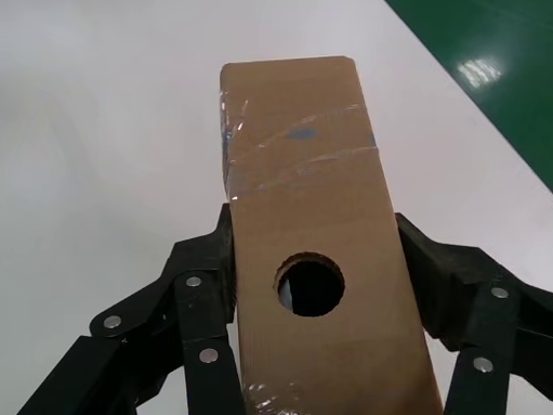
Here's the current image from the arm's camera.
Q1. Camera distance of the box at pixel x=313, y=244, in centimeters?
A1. around 13.8 centimeters

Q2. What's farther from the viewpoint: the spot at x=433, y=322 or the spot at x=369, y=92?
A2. the spot at x=369, y=92

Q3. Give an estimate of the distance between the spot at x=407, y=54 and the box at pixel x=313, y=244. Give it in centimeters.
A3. around 45.0 centimeters

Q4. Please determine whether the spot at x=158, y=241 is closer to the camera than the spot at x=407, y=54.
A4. yep

